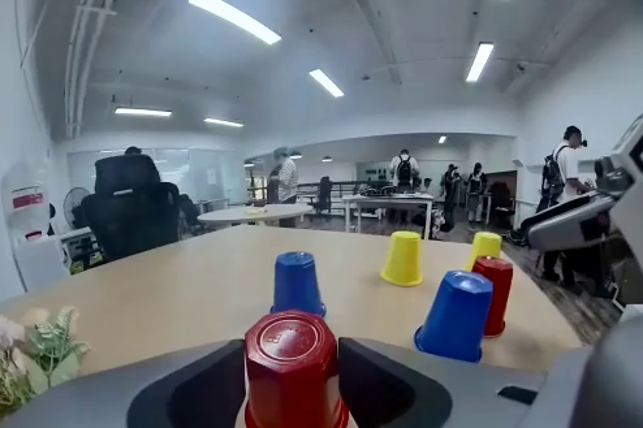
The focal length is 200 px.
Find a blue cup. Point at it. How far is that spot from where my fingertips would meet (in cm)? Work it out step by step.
Where the fingertips would meet: pixel (308, 332), depth ≈ 11.0 cm
Blue cup: pixel (294, 281), depth ≈ 21.5 cm
Ahead = object depth - fingertip depth = 21.5 - 11.0 = 10.5 cm
Right of the fingertips ≈ -0.9 cm
Down from the fingertips ≈ -1.0 cm
Distance = √(ahead² + right² + down²) = √(10.5² + (-0.9)² + (-1.0)²) = 10.6 cm
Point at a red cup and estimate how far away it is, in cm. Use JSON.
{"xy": [294, 410], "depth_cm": 8.7}
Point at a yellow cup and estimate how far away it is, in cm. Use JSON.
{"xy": [401, 269], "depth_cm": 29.4}
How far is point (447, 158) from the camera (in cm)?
413.4
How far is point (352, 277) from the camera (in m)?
0.336
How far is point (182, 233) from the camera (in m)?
4.452
